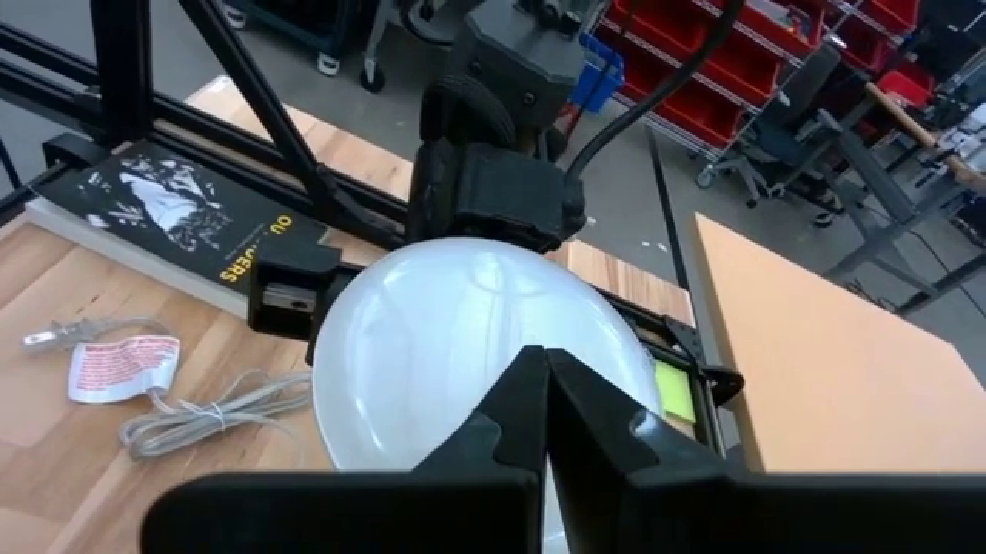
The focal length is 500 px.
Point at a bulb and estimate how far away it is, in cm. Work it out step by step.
Position in the image: (433, 320)
Endpoints: (313, 378), (616, 310)
Size in the image = √((616 - 313)² + (378 - 310)²) = 311 px
Actual size ≈ 8.4 cm
Depth = focal length × actual size / size in the image = 500 × 8.4 / 311 = 13.5 cm
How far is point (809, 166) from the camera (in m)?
3.246
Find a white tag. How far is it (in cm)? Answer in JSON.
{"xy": [125, 368], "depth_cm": 35.4}
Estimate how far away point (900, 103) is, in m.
2.841
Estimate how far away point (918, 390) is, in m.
0.876
